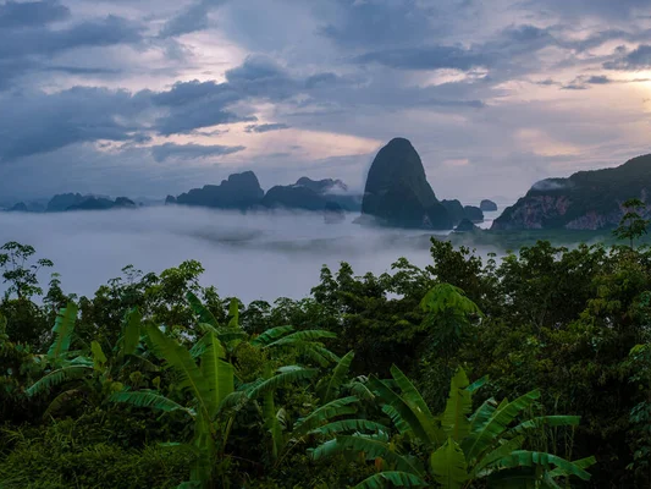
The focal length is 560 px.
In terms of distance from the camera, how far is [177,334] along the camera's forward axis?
908 centimetres

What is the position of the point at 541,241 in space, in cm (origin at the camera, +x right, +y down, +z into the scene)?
(713, -10, 1820)

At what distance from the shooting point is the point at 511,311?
18120 mm

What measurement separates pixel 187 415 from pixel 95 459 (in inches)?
39.0

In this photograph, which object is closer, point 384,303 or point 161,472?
point 161,472

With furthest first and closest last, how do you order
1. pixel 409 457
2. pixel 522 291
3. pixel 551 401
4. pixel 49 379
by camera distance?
1. pixel 522 291
2. pixel 551 401
3. pixel 49 379
4. pixel 409 457

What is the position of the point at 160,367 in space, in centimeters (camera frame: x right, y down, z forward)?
(-222, 166, 758)

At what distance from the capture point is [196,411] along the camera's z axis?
18.9 feet

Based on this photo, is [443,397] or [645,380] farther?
[443,397]

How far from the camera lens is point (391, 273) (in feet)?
73.3

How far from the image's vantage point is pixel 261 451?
577 centimetres

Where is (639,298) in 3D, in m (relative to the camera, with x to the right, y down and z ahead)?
(5.38, 0.93, 9.42)

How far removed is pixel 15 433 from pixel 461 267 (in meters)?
14.8

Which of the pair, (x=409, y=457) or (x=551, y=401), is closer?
(x=409, y=457)

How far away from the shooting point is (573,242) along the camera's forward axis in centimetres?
6793

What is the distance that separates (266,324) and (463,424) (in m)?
14.4

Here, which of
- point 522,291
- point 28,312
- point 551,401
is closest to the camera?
point 551,401

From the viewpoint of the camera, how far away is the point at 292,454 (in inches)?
227

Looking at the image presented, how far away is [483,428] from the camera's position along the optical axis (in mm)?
5288

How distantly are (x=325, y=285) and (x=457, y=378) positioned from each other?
17.6 m

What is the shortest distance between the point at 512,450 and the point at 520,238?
3092 inches

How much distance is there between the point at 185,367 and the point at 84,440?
1.73m

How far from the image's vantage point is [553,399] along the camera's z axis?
840 cm
